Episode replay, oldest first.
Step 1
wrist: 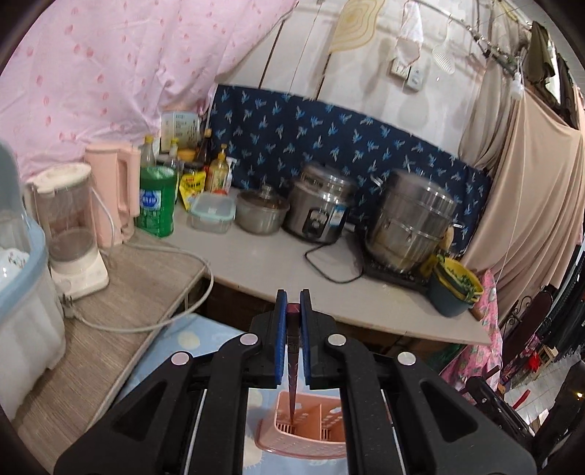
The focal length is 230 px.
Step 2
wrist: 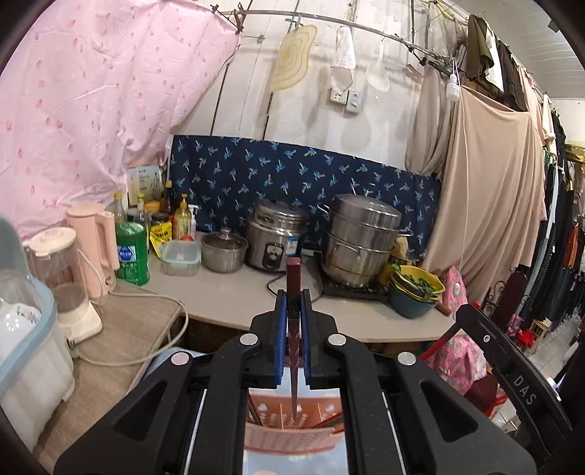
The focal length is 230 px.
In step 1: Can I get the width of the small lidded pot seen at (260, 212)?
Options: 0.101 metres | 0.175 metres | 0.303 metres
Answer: 0.175 metres
